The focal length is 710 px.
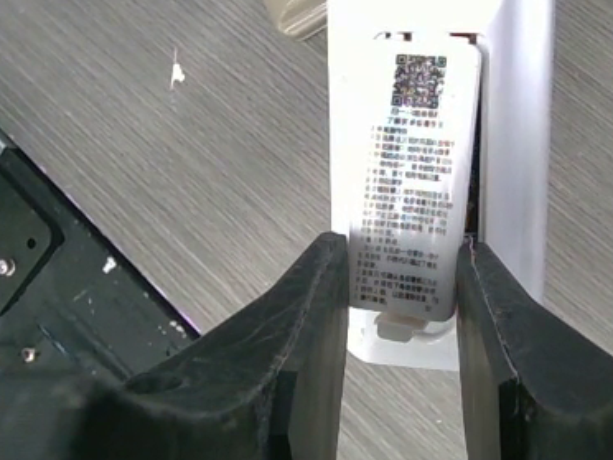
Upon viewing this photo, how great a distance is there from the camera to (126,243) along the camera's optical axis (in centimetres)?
42.9

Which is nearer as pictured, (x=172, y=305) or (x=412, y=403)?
(x=412, y=403)

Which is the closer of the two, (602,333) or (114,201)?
(602,333)

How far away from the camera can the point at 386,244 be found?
0.148 m

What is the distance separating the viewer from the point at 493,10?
0.137 meters

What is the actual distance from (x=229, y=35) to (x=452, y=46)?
28.0 centimetres

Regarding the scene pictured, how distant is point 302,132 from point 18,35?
0.655 ft

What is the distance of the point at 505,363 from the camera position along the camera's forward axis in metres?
0.081

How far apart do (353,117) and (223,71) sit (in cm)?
26.8

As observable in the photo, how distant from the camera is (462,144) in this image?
0.462ft

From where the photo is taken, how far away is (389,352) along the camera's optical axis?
16.4cm

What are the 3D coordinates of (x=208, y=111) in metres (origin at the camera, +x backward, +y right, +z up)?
(-0.407, -0.053, 0.067)

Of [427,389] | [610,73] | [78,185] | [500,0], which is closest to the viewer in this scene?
[500,0]

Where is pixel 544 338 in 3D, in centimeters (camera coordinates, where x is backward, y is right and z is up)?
(-8.8, 3.0, -1.4)

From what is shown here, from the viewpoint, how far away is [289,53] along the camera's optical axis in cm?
38.7

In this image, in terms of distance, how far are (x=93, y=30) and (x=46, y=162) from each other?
0.083m

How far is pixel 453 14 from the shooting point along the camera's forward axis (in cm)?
13.9

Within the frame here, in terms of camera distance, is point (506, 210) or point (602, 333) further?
point (602, 333)

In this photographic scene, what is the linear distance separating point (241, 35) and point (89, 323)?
186mm

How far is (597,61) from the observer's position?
1.061 ft

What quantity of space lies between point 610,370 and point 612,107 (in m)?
0.277

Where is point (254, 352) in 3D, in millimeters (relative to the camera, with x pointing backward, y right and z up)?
(-89, -6, -14)

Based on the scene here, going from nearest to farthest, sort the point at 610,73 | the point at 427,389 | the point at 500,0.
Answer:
the point at 500,0
the point at 610,73
the point at 427,389
